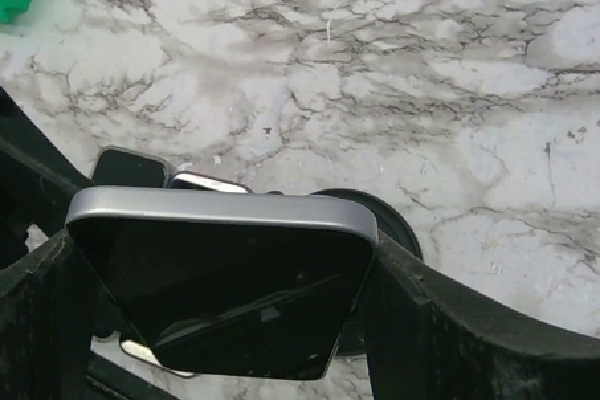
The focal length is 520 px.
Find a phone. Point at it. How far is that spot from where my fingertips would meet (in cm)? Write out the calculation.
Where the fingertips would meet: pixel (227, 240), depth: about 14.9 cm
Phone: pixel (233, 284), depth: about 13.7 cm
Ahead = object depth - fingertip depth = 13.7 - 14.9 = -1.2 cm
Right of the fingertips: about 0.2 cm
Down from the fingertips: about 1.0 cm
Distance = sqrt(ahead^2 + right^2 + down^2) = sqrt((-1.2)^2 + 0.2^2 + 1.0^2) = 1.6 cm
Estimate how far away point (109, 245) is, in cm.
12.1
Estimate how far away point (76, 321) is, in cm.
12.1
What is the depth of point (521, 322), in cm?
7.8
